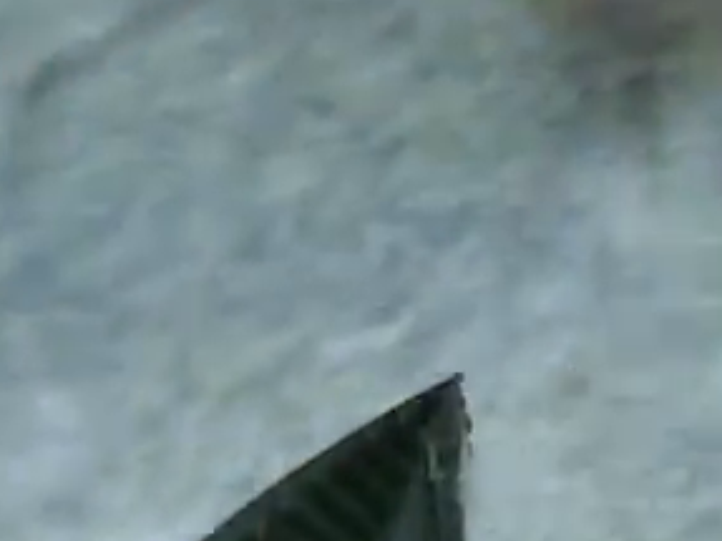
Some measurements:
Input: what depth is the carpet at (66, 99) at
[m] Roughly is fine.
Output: 0.16m
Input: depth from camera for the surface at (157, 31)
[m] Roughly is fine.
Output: 0.16m
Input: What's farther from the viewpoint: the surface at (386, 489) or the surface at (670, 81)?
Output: The surface at (670, 81)
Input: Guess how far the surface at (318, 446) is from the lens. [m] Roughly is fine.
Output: 0.16m
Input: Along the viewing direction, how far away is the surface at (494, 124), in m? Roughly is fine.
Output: 0.15m
